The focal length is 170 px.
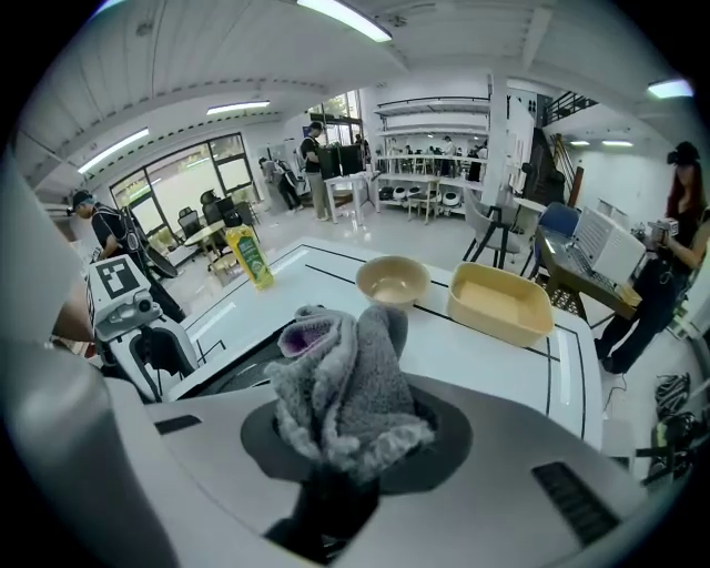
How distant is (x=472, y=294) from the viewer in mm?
265

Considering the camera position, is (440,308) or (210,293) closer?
(440,308)

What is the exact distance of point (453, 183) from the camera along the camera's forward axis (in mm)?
2241

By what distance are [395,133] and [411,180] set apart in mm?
870

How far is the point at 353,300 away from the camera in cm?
30.2

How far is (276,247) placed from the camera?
102.26 inches

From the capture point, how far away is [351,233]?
2614mm

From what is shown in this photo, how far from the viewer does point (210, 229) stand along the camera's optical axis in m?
1.586

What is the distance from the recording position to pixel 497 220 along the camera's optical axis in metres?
1.252

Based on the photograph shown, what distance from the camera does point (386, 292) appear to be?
0.967 feet

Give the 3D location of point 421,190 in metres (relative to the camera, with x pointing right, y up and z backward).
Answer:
(1.212, 1.867, -2.862)

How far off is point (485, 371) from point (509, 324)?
2.70 inches

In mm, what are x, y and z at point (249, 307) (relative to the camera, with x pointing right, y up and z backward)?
(-237, -45, -326)

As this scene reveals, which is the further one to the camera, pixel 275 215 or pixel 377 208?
pixel 275 215

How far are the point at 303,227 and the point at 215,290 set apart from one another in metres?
1.895

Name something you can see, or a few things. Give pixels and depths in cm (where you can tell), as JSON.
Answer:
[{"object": "beige bowl", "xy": [394, 280], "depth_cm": 30.9}, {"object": "beige rectangular tub", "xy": [500, 302], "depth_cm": 24.1}, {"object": "cloth", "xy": [344, 377]}]

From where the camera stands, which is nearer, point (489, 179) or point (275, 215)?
point (489, 179)

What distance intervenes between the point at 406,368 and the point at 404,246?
6.795 ft
